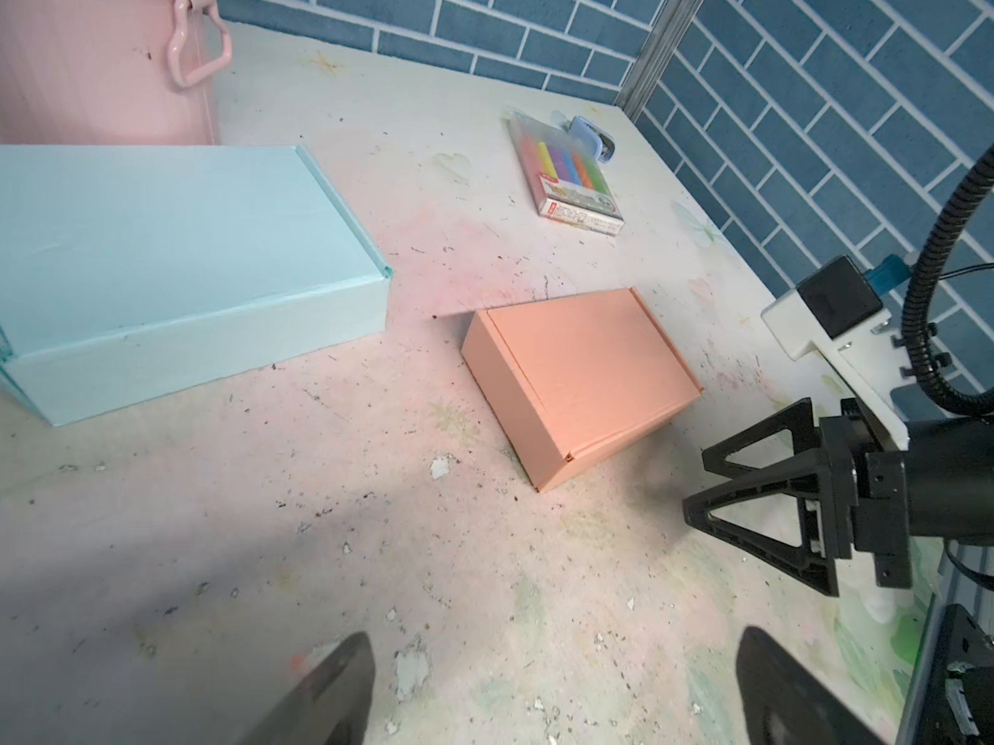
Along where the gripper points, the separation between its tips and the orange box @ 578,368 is 0.191 m.
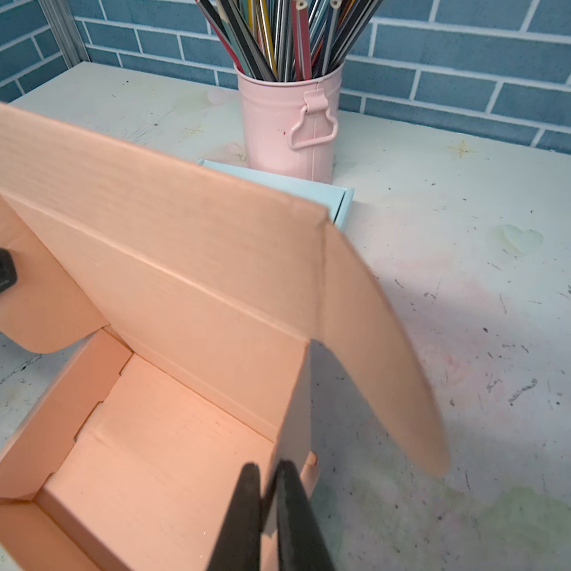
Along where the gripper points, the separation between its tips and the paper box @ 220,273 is 0.021 m.
